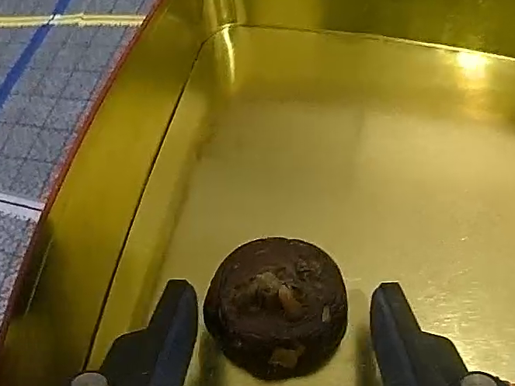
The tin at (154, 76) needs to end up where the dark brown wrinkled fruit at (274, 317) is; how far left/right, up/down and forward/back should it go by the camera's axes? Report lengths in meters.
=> Right: 0.041 m, down: 0.070 m, back: 0.037 m
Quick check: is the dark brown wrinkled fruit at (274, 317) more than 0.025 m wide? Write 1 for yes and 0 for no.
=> 1
